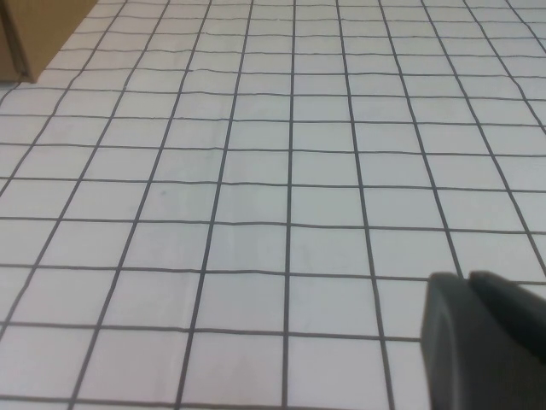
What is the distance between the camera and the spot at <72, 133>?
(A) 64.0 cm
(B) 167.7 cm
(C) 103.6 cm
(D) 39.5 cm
(D) 39.5 cm
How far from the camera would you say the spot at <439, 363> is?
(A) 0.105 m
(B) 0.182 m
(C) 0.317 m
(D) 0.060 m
(A) 0.105 m
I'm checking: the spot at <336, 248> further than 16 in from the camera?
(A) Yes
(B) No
(B) No
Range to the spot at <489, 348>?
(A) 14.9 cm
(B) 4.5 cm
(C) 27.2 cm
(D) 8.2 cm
(D) 8.2 cm
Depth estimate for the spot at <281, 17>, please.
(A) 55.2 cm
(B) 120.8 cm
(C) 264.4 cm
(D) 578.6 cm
(A) 55.2 cm
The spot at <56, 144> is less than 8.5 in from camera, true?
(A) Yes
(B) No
(B) No
